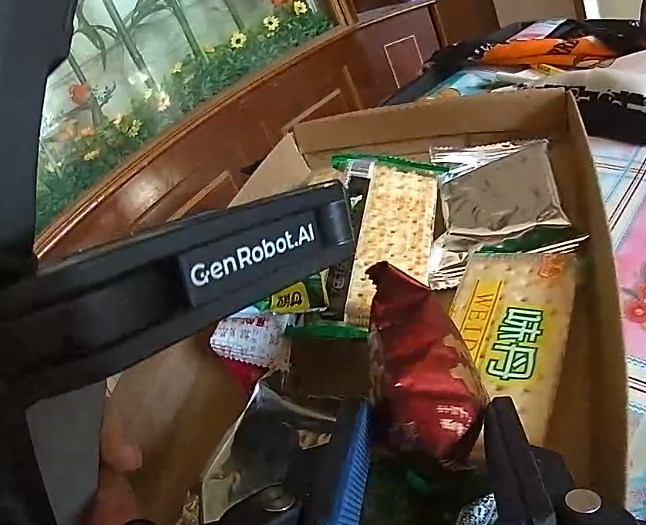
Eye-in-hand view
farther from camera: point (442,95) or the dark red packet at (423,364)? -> point (442,95)
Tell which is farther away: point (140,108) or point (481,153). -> point (140,108)
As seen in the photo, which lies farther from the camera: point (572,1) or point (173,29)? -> point (572,1)
